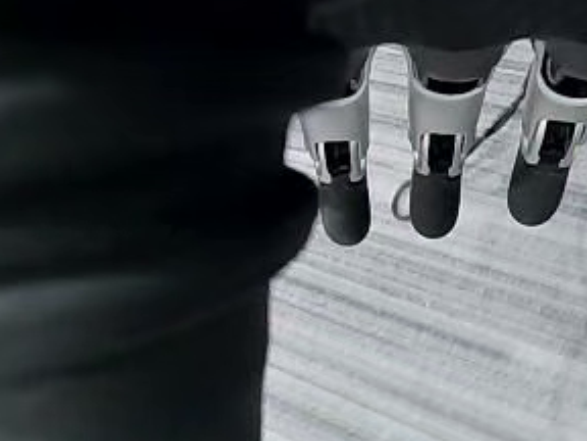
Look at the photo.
Operator: Which sits in front relative to the camera, the spot at pixel column 412, row 372 or the spot at pixel column 19, row 282?
Robot: the spot at pixel column 19, row 282
Operator: How far does the camera sit from the spot at pixel column 422, row 356?
Robot: 61 cm
Operator: please estimate depth for the spot at pixel column 325, row 425
Robot: 64 cm
Operator: Which has the lower depth value, the spot at pixel column 384, row 325 or the spot at pixel column 581, row 117?
Robot: the spot at pixel column 581, row 117
Operator: What's the depth to the spot at pixel column 184, row 264?
Robot: 5 cm
Operator: Could you tell me how far apart the spot at pixel column 384, row 325 and the spot at pixel column 422, row 356 really are?
Robot: 5 cm
